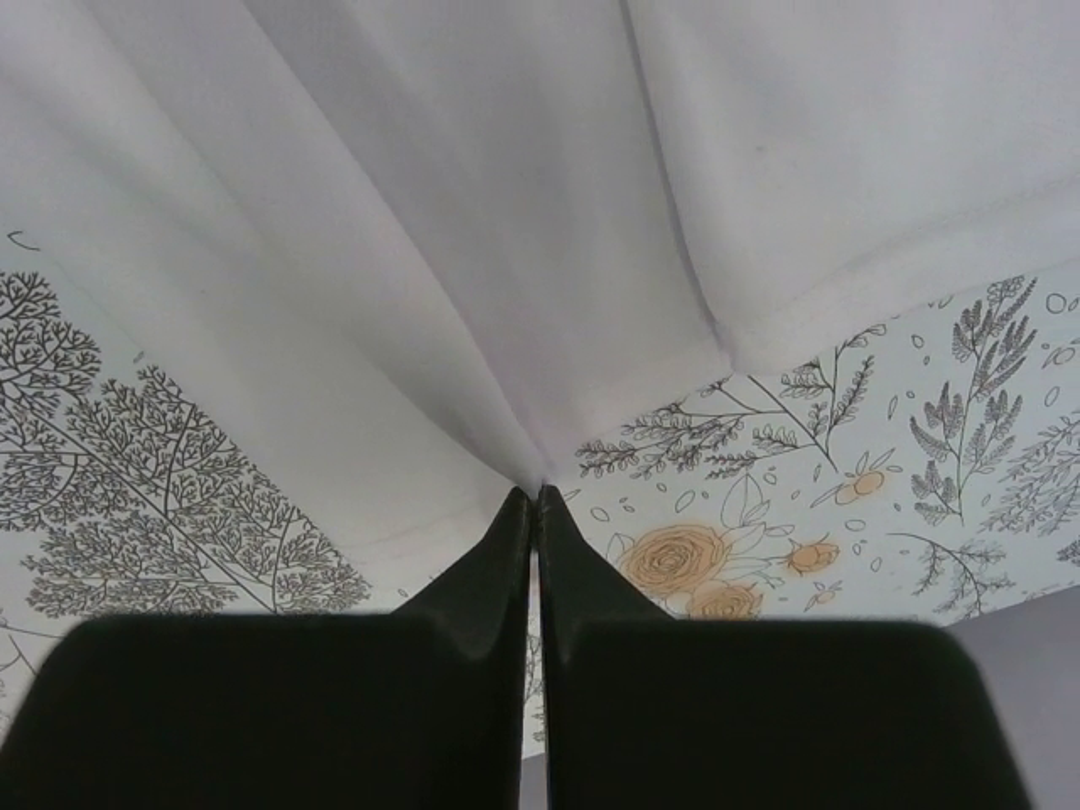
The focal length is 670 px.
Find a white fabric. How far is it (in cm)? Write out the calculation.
Position in the image: (383, 223)
Edge pixels: (66, 268), (1042, 268)
Size in pixels = 1042 − 66 = 976 px
Real size ≈ 22.5 cm
Distance from the camera = focal length × real size ÷ size in pixels = 670 × 22.5 ÷ 976 = 15.4 cm
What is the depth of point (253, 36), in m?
0.12
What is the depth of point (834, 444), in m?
0.21
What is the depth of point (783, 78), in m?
0.13
